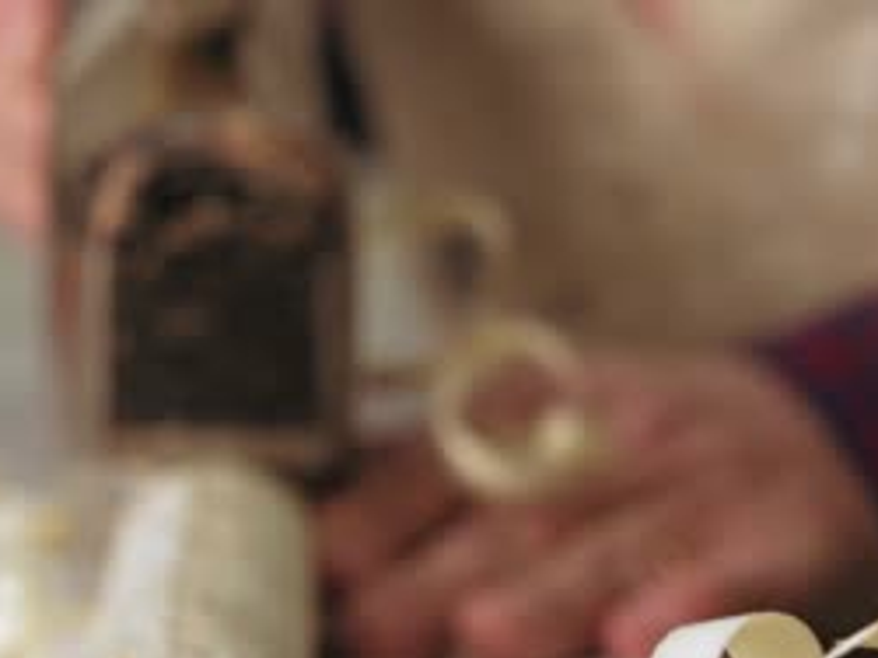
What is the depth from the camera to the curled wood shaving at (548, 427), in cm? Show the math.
Edges: (512, 314), (512, 502)
True size across the line of sight: about 4.5 cm
Apparent size = 502 - 314 = 188 px
Focal length: about 3860 px
Depth = focal length * true size / apparent size = 3860 * 4.5 / 188 = 92.4 cm
